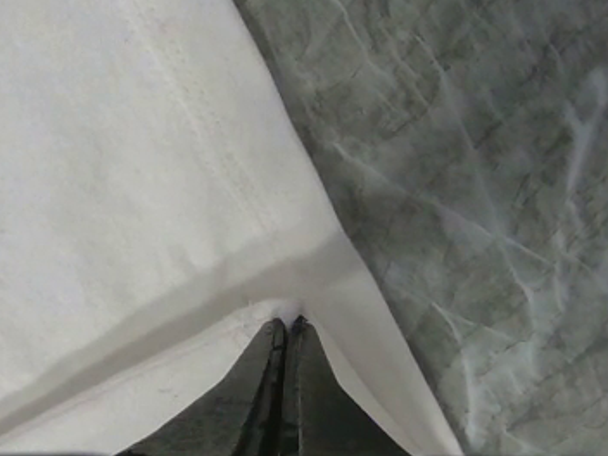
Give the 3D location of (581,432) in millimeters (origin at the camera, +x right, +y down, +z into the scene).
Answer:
(75, 55, 180)

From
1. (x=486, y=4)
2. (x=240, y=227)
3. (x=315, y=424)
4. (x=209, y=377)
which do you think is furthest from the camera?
(x=209, y=377)

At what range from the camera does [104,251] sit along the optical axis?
16.8 cm

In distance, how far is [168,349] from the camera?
180 mm

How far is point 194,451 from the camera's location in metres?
0.079

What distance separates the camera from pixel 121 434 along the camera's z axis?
0.195 metres

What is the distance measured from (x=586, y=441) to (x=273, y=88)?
12.6 cm

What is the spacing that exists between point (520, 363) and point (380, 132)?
0.235ft

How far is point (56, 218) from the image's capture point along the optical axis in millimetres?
165

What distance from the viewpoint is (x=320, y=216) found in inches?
6.26

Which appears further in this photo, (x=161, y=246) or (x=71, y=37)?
(x=161, y=246)

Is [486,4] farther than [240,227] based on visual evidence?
No

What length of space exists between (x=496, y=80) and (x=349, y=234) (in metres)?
0.047

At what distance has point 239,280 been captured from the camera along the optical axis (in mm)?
169

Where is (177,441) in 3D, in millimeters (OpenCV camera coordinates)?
(-16, 26, 83)

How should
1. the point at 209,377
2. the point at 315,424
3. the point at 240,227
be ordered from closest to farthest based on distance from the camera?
the point at 315,424, the point at 240,227, the point at 209,377

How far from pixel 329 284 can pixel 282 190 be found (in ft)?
0.088

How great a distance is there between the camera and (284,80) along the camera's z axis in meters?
0.146

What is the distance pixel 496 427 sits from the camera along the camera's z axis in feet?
0.594

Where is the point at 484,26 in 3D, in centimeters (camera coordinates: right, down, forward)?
(3.6, -4.1, 13.8)

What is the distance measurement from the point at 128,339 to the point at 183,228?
3.8 centimetres

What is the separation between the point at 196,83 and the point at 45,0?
35mm
